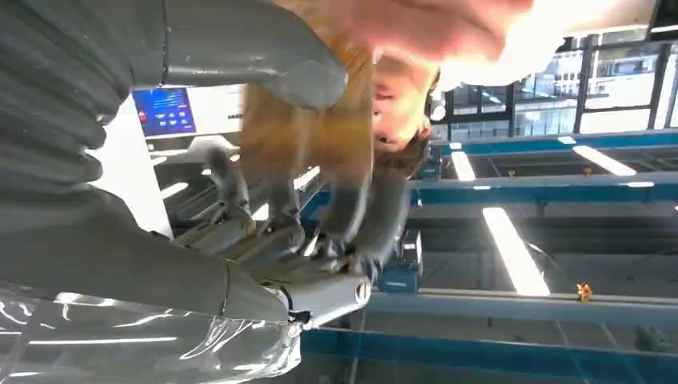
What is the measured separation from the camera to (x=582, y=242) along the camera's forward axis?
9.065 ft

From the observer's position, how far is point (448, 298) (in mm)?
2193

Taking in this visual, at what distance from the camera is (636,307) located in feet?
6.21

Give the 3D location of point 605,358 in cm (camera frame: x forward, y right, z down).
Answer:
(173.6, 135.1, 83.4)

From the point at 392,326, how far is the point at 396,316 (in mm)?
69

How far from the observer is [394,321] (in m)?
2.36

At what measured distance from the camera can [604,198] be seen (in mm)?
3091

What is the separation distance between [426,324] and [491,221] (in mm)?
1079

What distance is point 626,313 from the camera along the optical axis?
1920 mm

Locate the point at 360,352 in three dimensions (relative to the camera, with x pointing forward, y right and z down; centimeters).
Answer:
(212.8, 13.4, 97.5)

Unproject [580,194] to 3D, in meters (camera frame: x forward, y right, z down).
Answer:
(3.112, 2.193, 0.003)

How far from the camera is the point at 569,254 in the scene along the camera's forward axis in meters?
2.73

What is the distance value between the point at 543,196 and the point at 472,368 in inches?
76.11

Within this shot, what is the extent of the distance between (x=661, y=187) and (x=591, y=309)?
5.971 ft

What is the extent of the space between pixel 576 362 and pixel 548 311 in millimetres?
318

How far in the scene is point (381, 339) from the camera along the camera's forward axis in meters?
2.06

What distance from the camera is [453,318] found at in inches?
89.37
